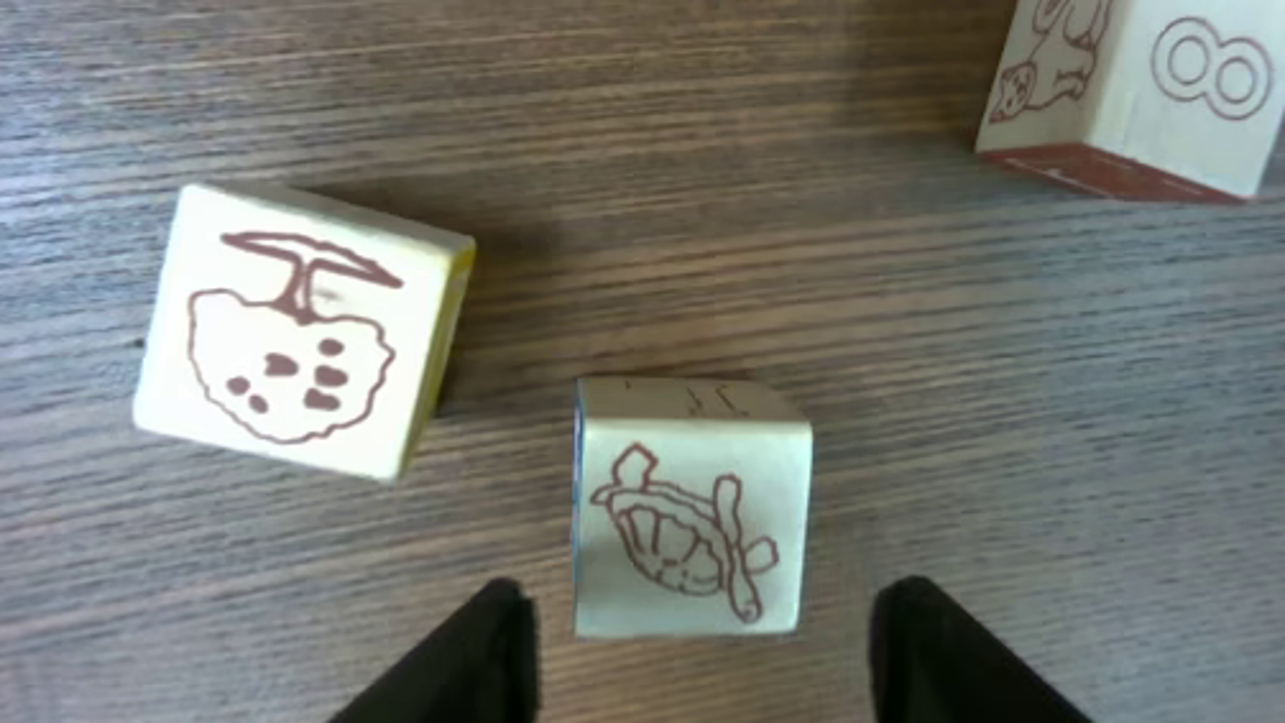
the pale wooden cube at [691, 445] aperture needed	3.1 cm.
